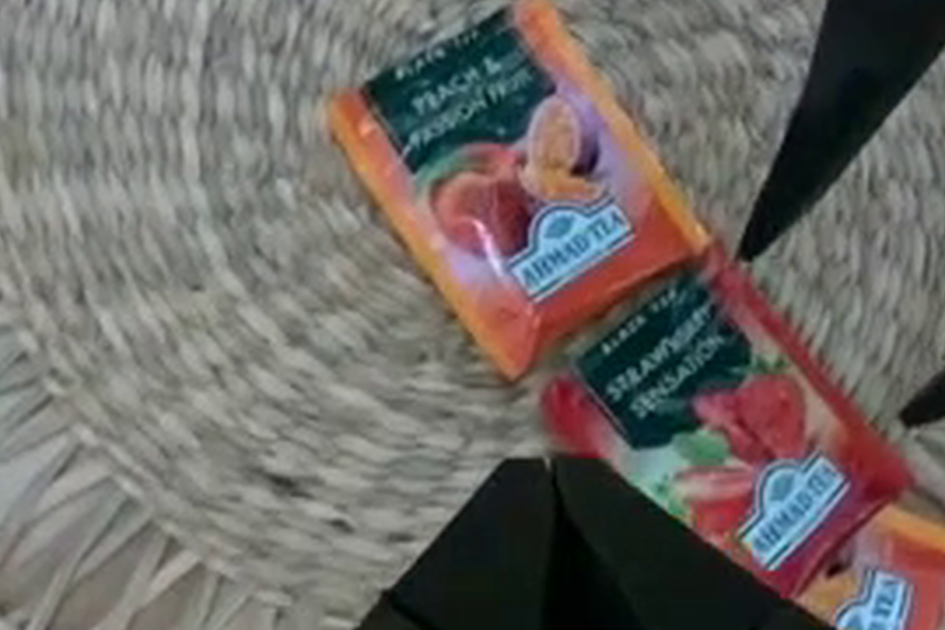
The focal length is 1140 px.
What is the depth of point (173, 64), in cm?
26.0
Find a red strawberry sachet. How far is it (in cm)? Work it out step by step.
Position in the image: (698, 397)
Opposite edges: (618, 324), (843, 549)
Span in pixels = sqrt((843 - 618)^2 + (549 - 324)^2) = 318 px
Actual span ≈ 7.4 cm
Depth = focal length * actual span / span in pixels = 1140 * 7.4 / 318 = 26.5 cm
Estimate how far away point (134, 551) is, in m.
0.23
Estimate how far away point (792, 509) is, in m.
0.26
